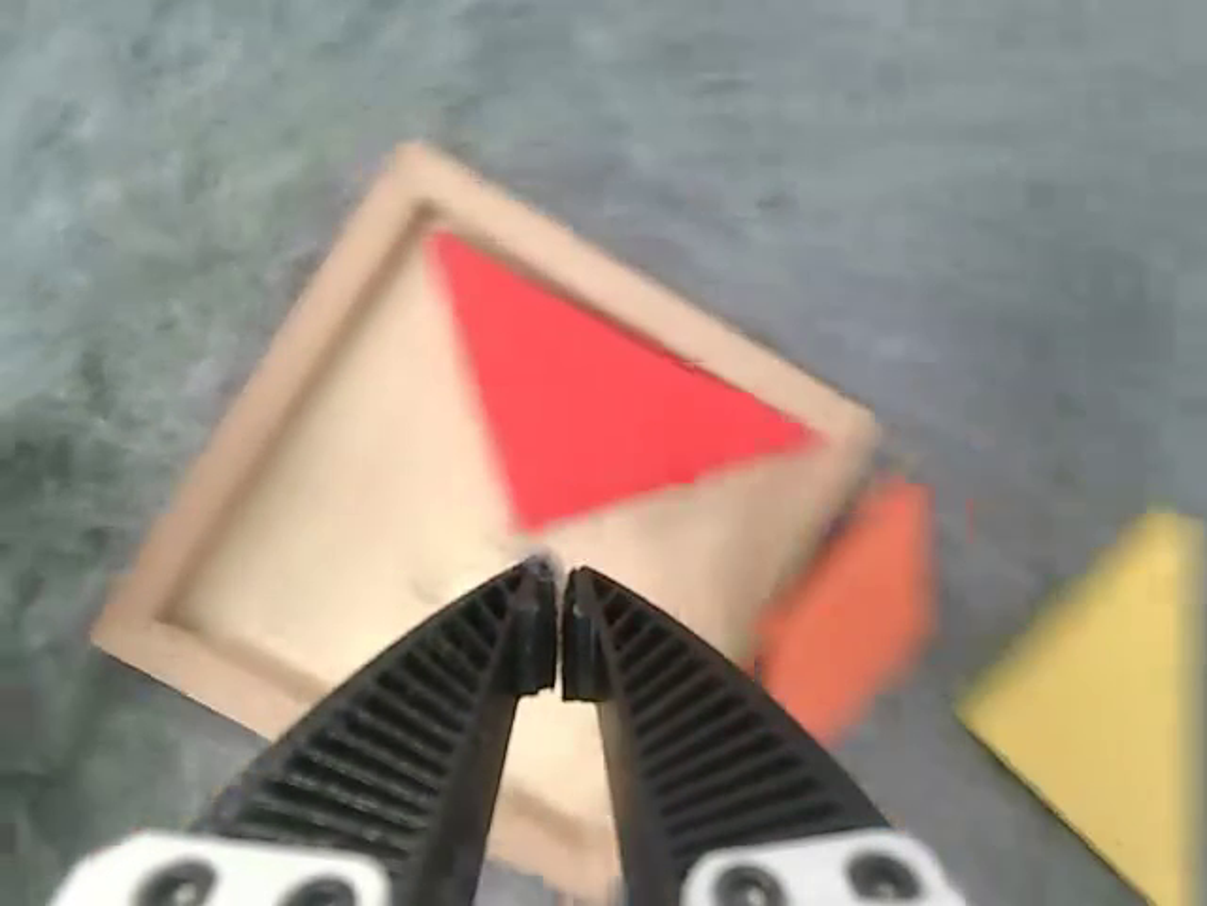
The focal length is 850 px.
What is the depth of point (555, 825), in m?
0.180
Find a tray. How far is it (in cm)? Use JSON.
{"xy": [285, 378], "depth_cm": 18.4}
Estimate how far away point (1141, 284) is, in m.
0.205
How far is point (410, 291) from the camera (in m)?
0.191
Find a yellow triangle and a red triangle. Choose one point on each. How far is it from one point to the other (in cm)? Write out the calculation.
Yellow triangle: at (1104, 697), depth ~ 19.8 cm
Red triangle: at (583, 406), depth ~ 18.6 cm
Difference in the image plane ~ 13.7 cm
Depth difference = 19.8 - 18.6 = 1.2 cm
Straight-line distance = sqrt(difference in the image plane**2 + depth difference**2) = sqrt(13.7**2 + 1.2**2) = 13.8 cm
